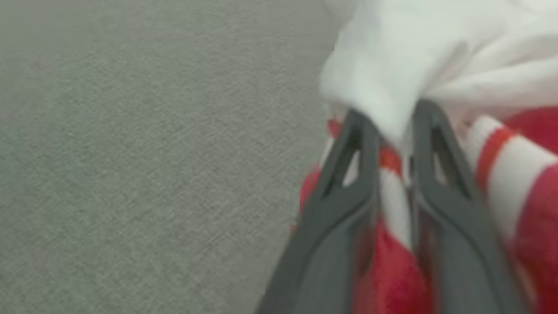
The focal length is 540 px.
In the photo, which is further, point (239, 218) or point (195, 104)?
point (195, 104)

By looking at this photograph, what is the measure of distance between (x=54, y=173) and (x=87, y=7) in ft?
0.650

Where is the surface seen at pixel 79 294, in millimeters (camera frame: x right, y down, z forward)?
(-71, 50, 215)

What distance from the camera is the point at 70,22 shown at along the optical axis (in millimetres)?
401

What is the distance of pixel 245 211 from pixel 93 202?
0.067 meters

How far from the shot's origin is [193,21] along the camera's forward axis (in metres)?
0.389

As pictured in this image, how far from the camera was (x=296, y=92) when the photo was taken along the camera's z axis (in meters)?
0.301

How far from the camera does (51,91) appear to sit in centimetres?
32.6

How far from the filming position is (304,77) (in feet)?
1.031

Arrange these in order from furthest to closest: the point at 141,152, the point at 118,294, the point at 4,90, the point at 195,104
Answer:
the point at 4,90, the point at 195,104, the point at 141,152, the point at 118,294

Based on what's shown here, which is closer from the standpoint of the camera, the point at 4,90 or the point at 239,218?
the point at 239,218

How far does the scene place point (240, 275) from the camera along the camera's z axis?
0.684ft

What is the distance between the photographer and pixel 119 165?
0.879 ft

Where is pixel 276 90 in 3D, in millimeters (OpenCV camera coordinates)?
(-1, -39, 305)

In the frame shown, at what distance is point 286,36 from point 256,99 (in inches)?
3.17

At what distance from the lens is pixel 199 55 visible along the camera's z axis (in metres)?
0.346

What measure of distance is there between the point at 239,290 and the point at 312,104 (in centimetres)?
12.1

